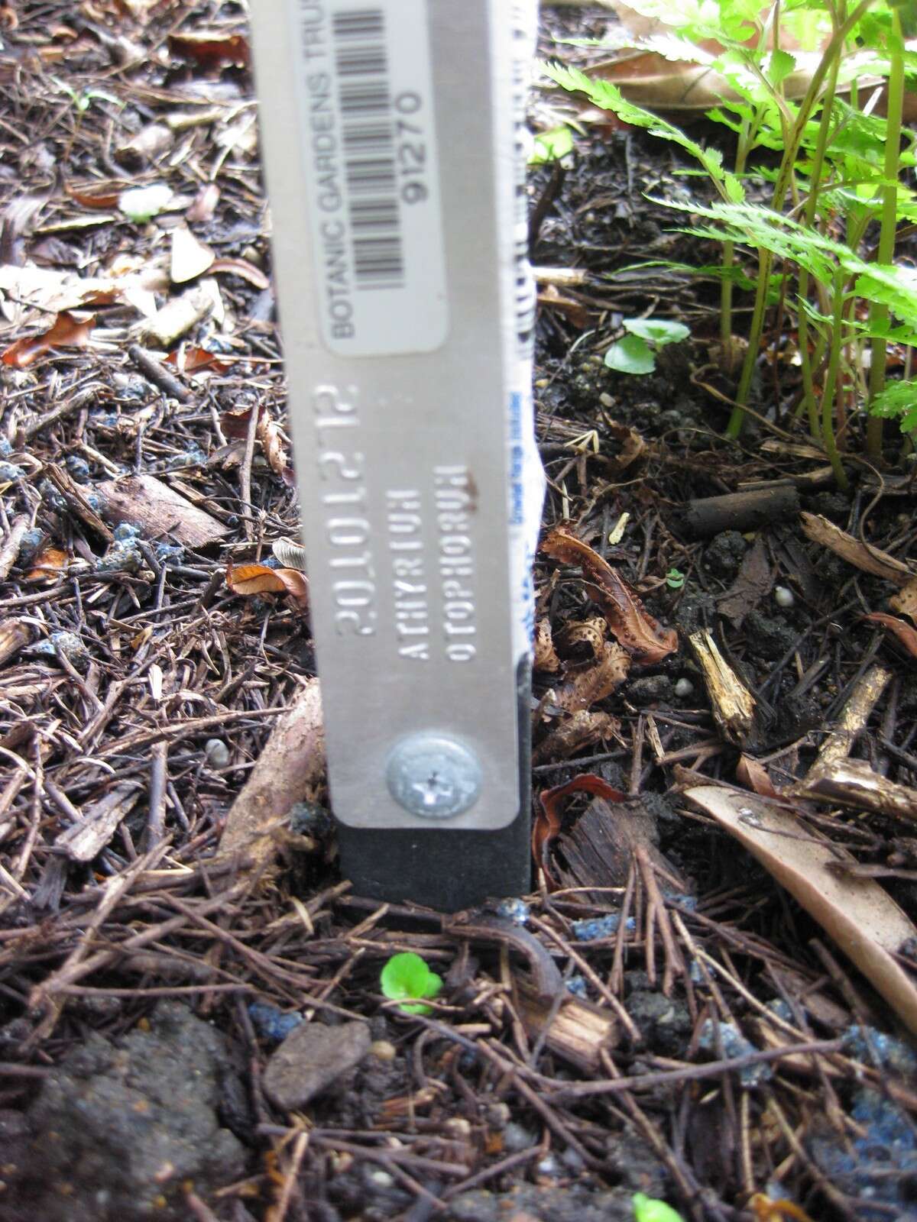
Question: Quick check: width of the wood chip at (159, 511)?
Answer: 1.0 centimetres

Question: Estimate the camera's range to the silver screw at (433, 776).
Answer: 17.3 centimetres

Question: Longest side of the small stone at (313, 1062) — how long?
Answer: 1.4 centimetres

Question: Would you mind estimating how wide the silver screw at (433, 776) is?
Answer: 1.1 centimetres

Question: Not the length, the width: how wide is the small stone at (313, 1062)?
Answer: 0.8 centimetres

